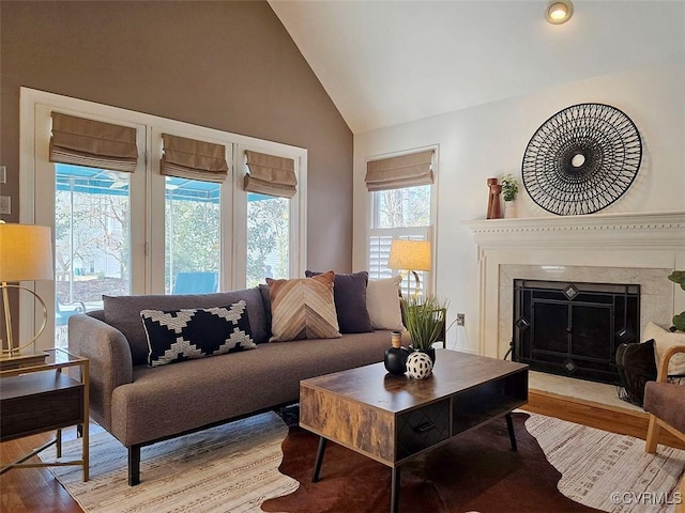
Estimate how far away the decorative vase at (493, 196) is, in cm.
422.7
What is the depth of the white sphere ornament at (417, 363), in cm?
220.1
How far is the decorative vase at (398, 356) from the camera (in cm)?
225.1
